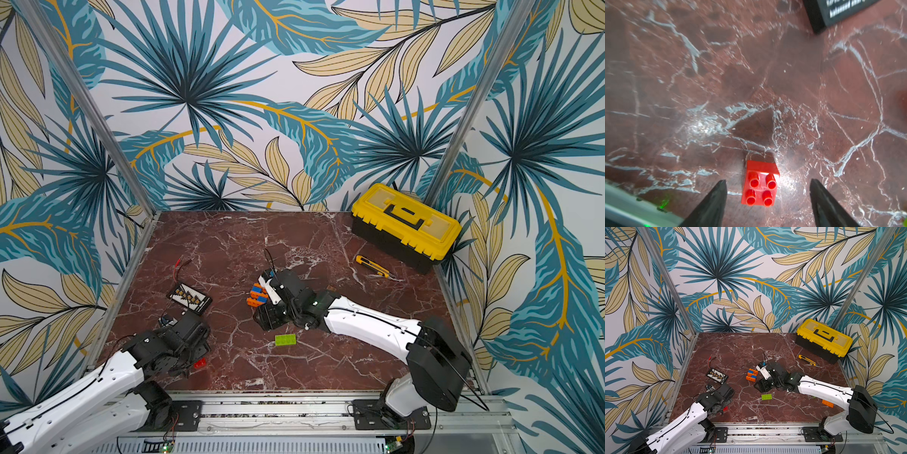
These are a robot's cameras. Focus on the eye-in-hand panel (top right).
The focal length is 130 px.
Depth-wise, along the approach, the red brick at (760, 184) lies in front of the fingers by 1.3 centimeters.
